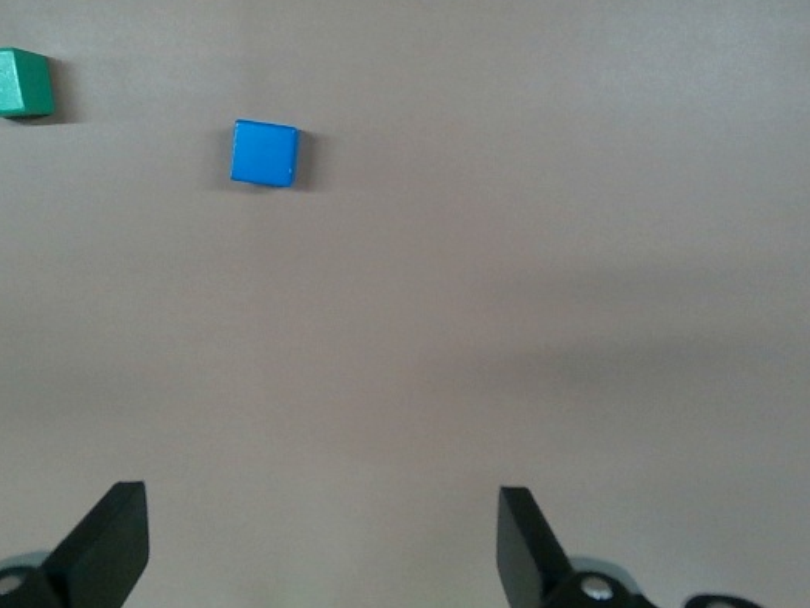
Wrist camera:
Q: Suppose a robot labels objects in order along a horizontal pass, and the green block seen at (5, 82) gets a later label than the blue block seen at (266, 147). Did it start at the right or left?
A: right
Q: Would 'it's to the left of the blue block seen at (266, 147)' be a correct hint for locating the green block seen at (5, 82) in this photo?
A: yes
